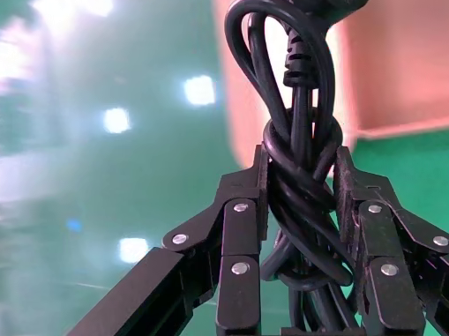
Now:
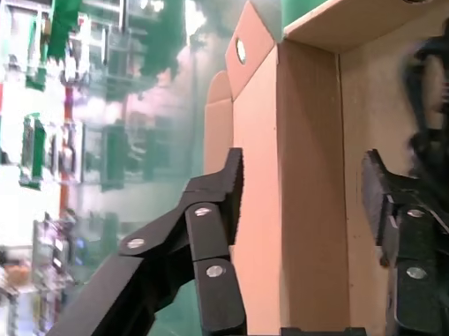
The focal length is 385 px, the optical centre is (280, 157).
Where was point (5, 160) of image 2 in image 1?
out of view
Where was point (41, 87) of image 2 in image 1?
out of view
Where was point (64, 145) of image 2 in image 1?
out of view
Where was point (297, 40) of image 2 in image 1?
out of view
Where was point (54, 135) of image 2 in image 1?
out of view
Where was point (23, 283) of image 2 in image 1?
out of view
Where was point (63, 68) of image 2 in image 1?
out of view
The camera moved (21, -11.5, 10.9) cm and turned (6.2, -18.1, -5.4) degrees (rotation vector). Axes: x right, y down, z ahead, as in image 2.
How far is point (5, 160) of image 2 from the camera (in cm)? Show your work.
Same point in image 1: out of view, so can't triangulate
Estimated depth ≈ 605.8 cm
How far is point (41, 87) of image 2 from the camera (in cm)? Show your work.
Same point in image 1: out of view, so can't triangulate
Estimated depth ≈ 623.8 cm
